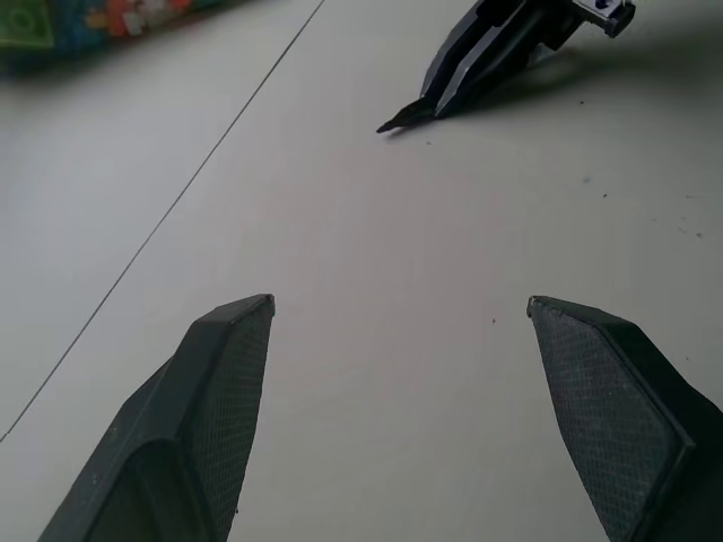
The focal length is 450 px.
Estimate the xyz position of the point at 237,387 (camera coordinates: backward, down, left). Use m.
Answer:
(-0.076, 0.020, 0.021)

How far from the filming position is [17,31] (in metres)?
0.269

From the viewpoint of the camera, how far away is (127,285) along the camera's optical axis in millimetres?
190

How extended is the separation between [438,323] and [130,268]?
0.136 m

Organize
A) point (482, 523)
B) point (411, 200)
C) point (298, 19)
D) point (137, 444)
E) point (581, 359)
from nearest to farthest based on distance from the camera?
point (137, 444)
point (581, 359)
point (482, 523)
point (411, 200)
point (298, 19)

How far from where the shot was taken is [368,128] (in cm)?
22.5

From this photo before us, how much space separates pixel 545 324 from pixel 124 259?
179mm

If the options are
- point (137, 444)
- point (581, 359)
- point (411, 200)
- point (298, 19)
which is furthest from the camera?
point (298, 19)

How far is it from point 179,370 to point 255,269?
0.396 ft

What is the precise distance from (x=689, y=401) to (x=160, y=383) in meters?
0.076

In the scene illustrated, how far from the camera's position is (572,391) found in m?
0.084

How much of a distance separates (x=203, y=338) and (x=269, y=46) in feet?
0.855

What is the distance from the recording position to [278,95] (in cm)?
25.1

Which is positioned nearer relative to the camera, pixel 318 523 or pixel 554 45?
pixel 318 523

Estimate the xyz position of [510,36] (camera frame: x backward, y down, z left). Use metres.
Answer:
(-0.212, -0.115, -0.072)

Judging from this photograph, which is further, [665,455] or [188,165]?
[188,165]

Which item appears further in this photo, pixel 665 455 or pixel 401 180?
pixel 401 180

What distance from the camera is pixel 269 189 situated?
0.690 feet

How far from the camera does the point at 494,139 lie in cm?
21.0

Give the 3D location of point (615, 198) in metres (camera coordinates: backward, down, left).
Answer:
(-0.184, -0.032, -0.106)

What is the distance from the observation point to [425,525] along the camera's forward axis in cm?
12.2

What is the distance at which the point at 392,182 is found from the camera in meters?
0.203

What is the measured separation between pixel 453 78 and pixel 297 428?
0.597 ft
